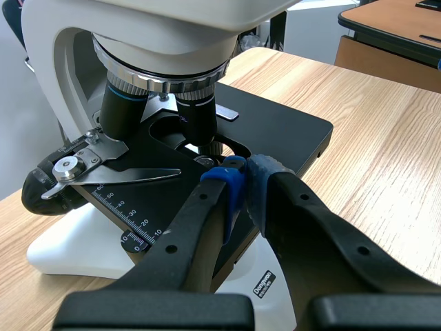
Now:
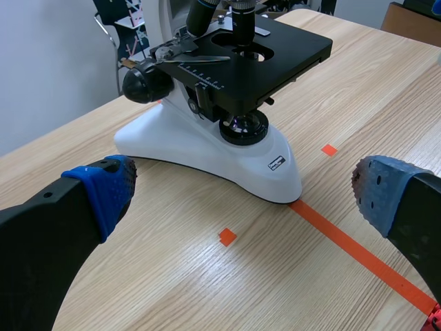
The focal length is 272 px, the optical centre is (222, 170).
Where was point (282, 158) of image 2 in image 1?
[271, 274]
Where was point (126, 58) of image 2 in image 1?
hidden
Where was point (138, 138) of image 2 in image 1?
[62, 255]
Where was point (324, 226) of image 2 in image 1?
out of view
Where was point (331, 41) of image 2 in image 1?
[329, 126]
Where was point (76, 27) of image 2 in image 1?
[5, 74]
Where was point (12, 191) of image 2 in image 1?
out of view
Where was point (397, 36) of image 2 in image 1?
[363, 75]
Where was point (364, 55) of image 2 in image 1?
[334, 98]
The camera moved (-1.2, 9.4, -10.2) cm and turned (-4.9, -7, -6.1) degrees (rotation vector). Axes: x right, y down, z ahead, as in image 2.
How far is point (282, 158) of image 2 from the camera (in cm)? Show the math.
Match in image 1: (271, 274)
Lens distortion: small
With the camera's turn undone = (271, 274) rotated by (4.9, 7, 6.1) degrees = (294, 257)
Disparity in y = 257 − 158 = 99 px
Pixels from centre = 257 − 170 = 87 px
Depth = (focal length × move down − pixels from centre × move ahead) ÷ disparity = (272 × 9.4 − 87 × (-10.2)) ÷ 99 = (2556.8 − (-887.4)) ÷ 99 = 3444.2 ÷ 99 = 34.8 cm
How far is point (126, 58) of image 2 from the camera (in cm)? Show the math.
Match in image 1: hidden, so can't triangulate
Estimated depth ≈ 133.5 cm
